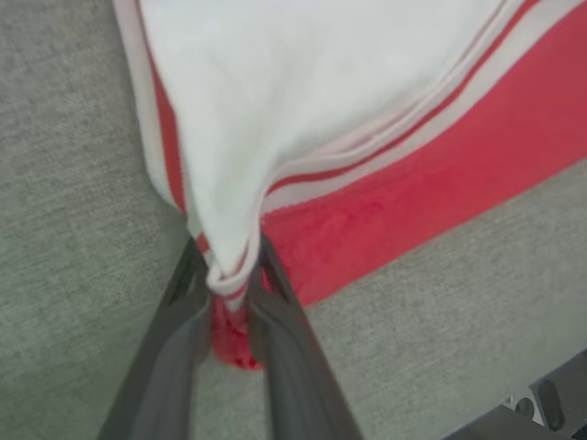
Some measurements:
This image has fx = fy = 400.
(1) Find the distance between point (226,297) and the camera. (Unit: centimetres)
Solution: Estimated at 8.7 cm.
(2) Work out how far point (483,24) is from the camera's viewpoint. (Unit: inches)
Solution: Looks like 4.6 in.
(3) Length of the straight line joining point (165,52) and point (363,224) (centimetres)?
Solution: Estimated: 6.9 cm.
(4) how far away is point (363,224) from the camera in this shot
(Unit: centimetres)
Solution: 11.5 cm, roughly.
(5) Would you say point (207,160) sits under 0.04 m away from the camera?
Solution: no
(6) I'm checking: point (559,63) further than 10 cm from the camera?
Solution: yes
